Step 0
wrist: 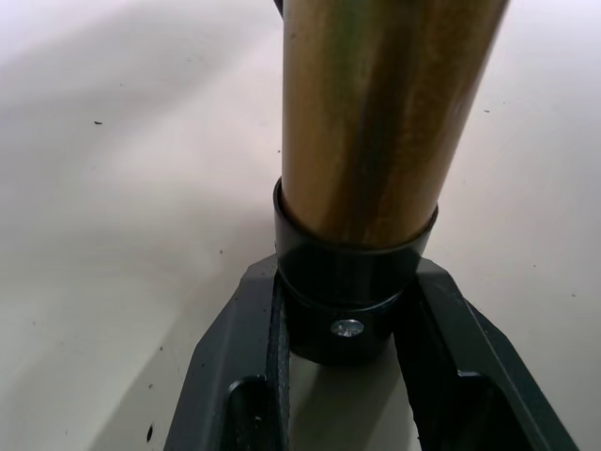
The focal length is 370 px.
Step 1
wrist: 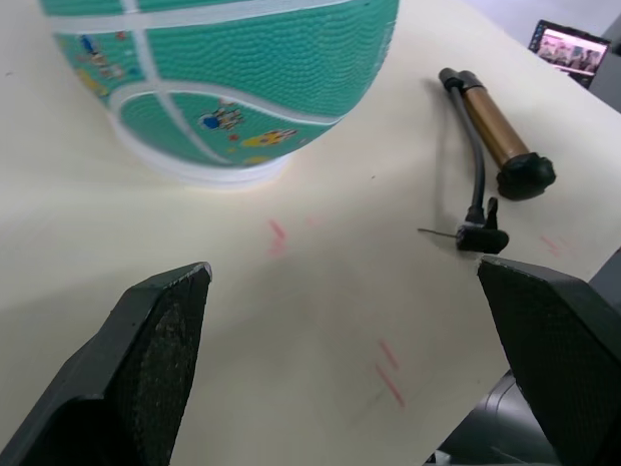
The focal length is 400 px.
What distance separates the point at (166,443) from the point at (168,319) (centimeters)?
distance from the point at (166,443) to the point at (168,319) is roughly 2.2 centimetres
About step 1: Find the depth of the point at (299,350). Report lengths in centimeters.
From the lens, the point at (299,350) is about 15.6 centimetres away.
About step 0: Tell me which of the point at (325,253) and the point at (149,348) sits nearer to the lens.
For the point at (325,253) versus the point at (149,348), closer to the camera is the point at (325,253).
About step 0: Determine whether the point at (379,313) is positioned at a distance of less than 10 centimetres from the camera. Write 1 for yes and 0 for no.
1
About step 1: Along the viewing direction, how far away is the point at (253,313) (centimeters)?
The point at (253,313) sits 16.0 centimetres from the camera.
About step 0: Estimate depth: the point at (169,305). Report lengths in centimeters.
The camera is separated from the point at (169,305) by 9.9 centimetres.
